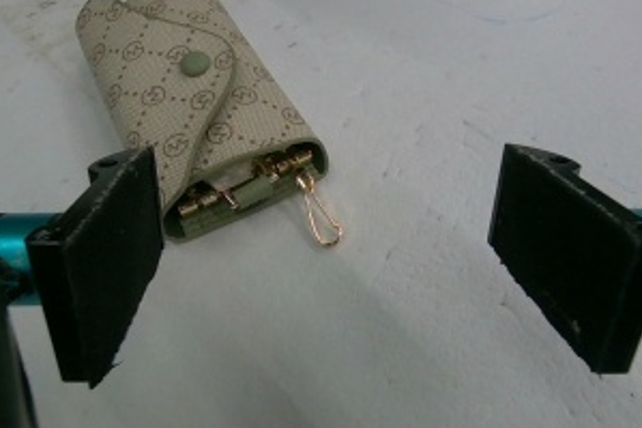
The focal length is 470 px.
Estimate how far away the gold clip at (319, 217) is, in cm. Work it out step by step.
Actual size ≈ 2.6 cm
Edge pixels: (296, 178), (334, 243)
Apparent size = √((334 - 296)² + (243 - 178)²) = 75 px
Distance = focal length · actual size / apparent size = 470 · 2.6 / 75 = 16.3 cm
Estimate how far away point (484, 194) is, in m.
0.166
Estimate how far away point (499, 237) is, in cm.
10.9
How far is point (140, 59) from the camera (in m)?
0.161
